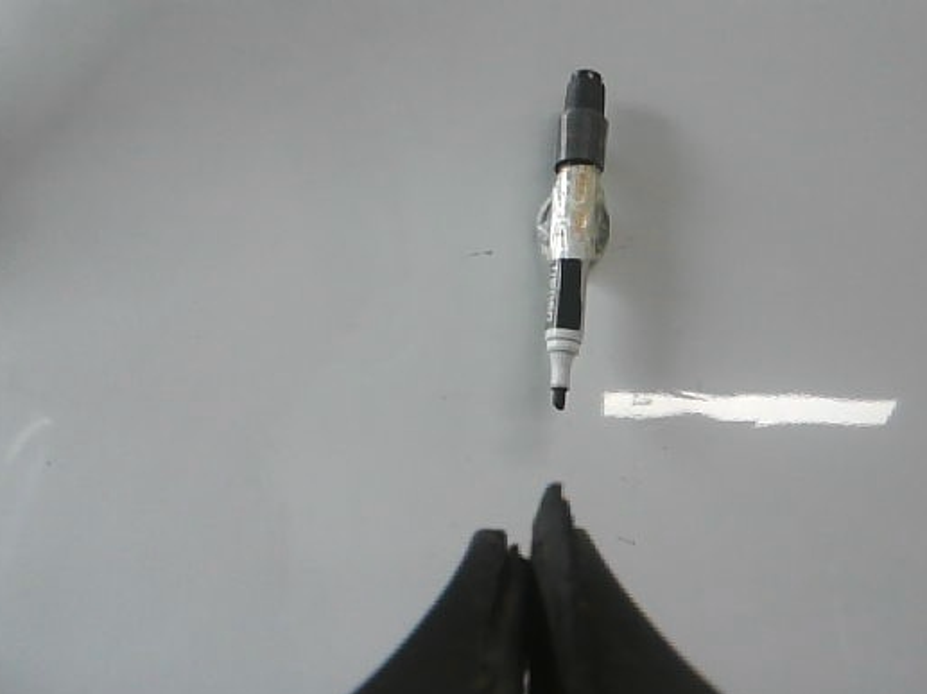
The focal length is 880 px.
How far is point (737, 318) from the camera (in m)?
0.363
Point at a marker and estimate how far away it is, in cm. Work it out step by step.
Position in the image: (571, 242)
Endpoints: (573, 74), (573, 363)
Size in pixels = 363 - 74 = 289 px
True size ≈ 11.7 cm
Depth = focal length × true size / size in pixels = 880 × 11.7 / 289 = 35.6 cm
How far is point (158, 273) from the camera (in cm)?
36.7
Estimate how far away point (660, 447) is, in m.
0.358
